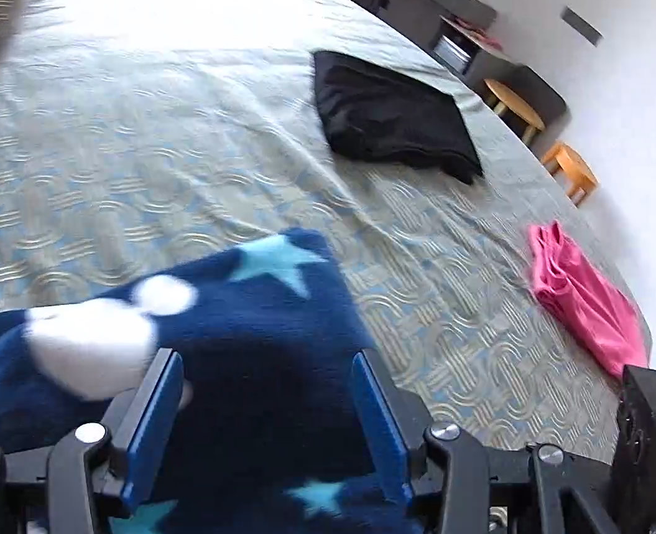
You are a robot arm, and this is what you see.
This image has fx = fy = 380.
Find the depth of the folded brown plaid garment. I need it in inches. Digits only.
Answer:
not in the image
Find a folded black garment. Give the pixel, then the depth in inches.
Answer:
(395, 119), 20.7in
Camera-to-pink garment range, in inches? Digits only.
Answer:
19.5
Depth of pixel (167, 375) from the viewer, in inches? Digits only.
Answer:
3.9
